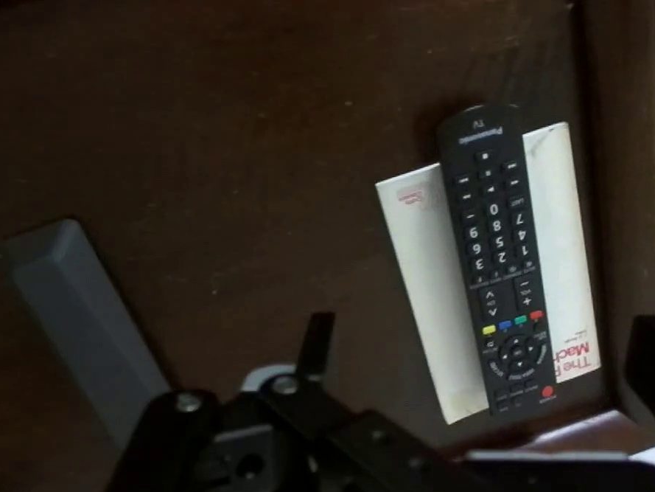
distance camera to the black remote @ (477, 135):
30 cm
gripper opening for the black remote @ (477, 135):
5 cm
